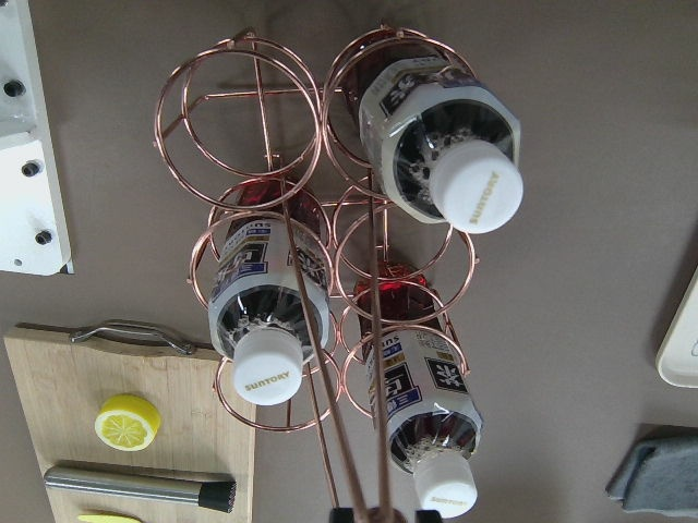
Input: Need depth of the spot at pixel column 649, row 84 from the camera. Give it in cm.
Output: roughly 35.9 centimeters
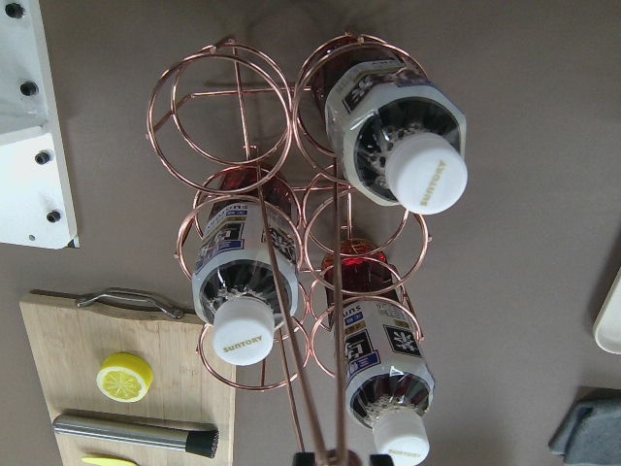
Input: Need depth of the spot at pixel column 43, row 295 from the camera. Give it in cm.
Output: roughly 49.4 centimeters
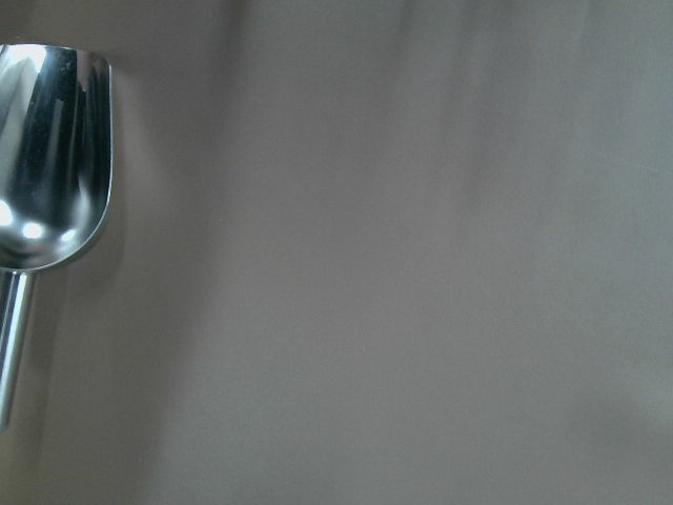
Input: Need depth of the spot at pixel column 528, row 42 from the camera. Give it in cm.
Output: roughly 33.5 centimeters
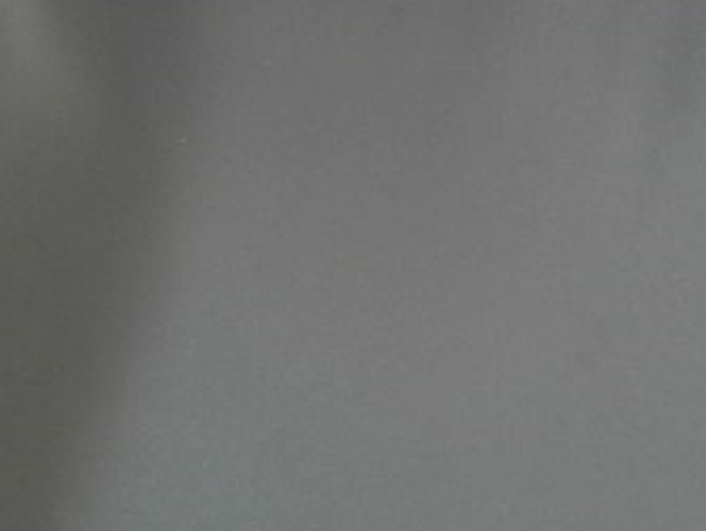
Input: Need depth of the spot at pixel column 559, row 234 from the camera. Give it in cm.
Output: roughly 34.2 centimeters
